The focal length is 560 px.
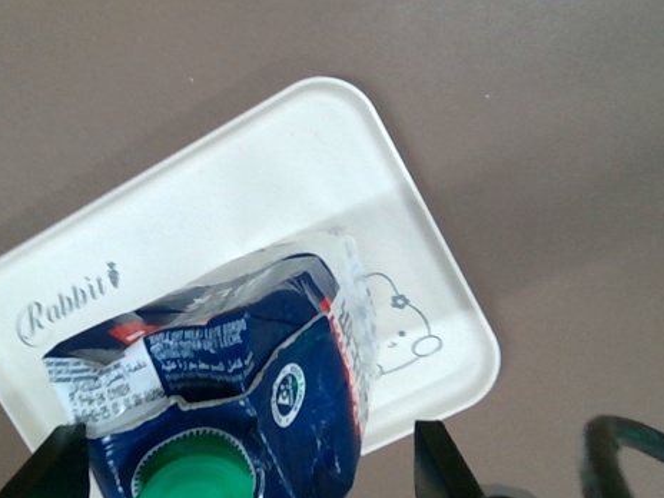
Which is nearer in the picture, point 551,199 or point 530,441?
point 551,199

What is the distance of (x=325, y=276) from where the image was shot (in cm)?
21.9

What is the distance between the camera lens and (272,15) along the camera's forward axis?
0.313m

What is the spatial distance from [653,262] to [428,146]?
0.146m

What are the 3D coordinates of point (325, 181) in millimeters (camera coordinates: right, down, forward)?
(-4, -40, 326)

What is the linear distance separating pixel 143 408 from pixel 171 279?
20.1 cm

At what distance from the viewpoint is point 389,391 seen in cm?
34.9

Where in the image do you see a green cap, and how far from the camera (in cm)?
(186, 495), 13.0 cm

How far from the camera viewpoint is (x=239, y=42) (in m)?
0.316

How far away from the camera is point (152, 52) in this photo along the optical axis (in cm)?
31.8

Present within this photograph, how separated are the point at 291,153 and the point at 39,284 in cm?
18.2

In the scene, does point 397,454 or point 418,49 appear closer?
point 418,49

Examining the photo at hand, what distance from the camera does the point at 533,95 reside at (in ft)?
1.045

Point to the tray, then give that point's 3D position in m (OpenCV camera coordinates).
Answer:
(256, 198), at (-0.045, -0.030, 0.328)

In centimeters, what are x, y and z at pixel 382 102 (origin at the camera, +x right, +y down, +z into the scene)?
(2.9, -8.5, 32.0)

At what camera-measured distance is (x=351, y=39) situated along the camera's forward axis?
31.5 centimetres

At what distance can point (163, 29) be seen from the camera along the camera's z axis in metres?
0.315

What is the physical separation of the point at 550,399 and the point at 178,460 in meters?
0.280

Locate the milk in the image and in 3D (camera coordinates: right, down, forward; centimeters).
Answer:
(242,371), at (-2.4, 3.2, 14.5)

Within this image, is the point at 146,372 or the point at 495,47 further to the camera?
the point at 495,47
